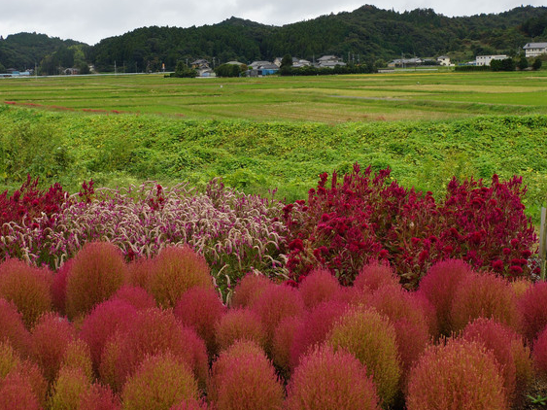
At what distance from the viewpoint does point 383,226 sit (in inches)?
210

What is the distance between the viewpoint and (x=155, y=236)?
520 centimetres

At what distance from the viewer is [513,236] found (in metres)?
4.83

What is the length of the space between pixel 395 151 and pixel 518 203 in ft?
36.3

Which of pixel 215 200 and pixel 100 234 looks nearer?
pixel 100 234

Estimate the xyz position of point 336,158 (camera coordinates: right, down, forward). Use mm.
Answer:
(1524, -1116, 15485)

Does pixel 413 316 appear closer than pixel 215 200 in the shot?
Yes

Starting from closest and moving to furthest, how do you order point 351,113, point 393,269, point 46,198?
point 393,269 < point 46,198 < point 351,113

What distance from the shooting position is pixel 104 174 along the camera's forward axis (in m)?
13.8

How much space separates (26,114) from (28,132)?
10.0 metres

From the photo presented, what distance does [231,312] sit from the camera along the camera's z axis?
3.09m

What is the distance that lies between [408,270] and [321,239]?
26.8 inches

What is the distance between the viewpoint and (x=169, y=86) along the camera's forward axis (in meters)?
53.0

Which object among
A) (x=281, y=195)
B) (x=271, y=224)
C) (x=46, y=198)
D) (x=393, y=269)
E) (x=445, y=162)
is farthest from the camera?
(x=445, y=162)

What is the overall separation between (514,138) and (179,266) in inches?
560

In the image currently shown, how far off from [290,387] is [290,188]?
8.92 meters

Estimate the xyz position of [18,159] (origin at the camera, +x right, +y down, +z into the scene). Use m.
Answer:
(-5.75, -1.03, 14.80)

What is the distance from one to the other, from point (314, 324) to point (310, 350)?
254 mm

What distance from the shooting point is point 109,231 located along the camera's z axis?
5.46m

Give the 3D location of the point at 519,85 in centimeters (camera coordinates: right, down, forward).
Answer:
(1599, -779, 4107)

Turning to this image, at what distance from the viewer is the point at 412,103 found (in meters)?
29.8

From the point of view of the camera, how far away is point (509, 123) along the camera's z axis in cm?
1689

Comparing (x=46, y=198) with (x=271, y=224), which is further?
(x=46, y=198)
